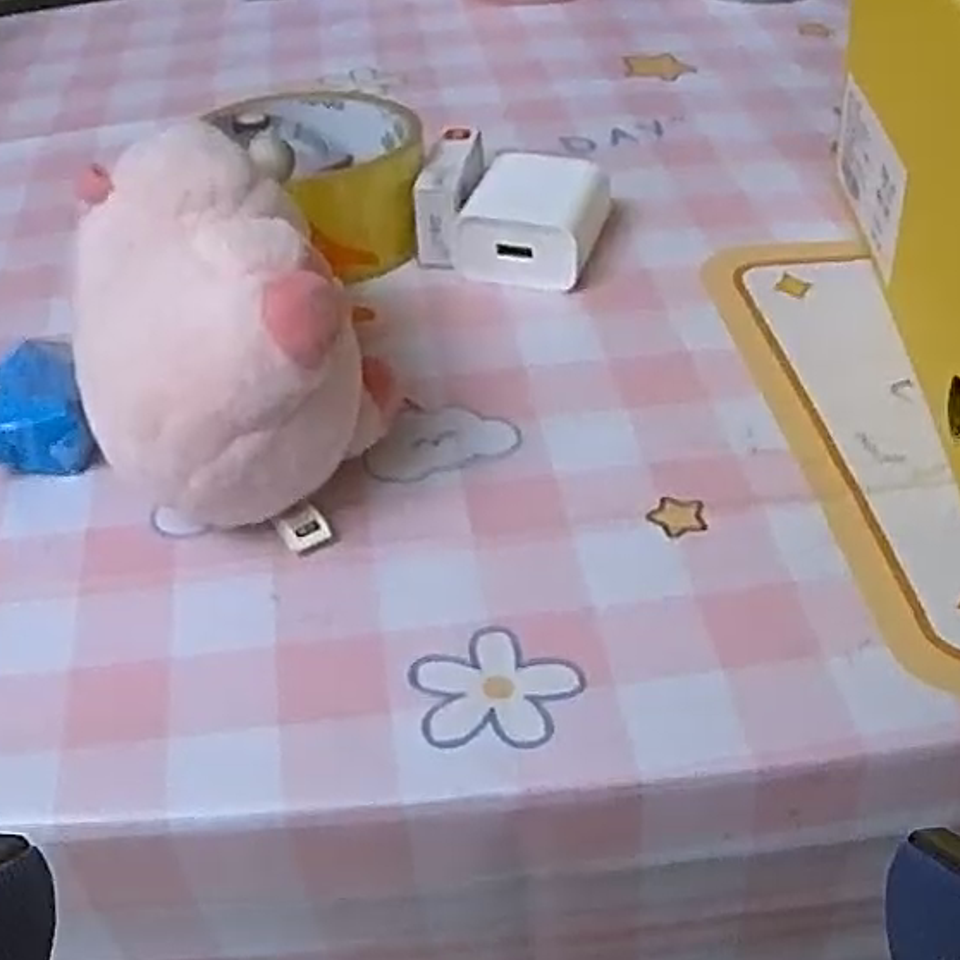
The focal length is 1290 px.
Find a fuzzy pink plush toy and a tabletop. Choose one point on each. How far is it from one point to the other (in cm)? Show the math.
Fuzzy pink plush toy: at (222, 329), depth ≈ 29.1 cm
Tabletop: at (300, 725), depth ≈ 29.5 cm
Difference in the image plane ≈ 9.3 cm
Depth difference = 29.5 − 29.1 = 0.4 cm
Distance = √(difference in the image plane² + depth difference²) = √(9.3² + 0.4²) = 9.3 cm
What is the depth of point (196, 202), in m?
0.312
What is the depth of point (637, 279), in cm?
43.6
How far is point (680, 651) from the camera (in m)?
0.308
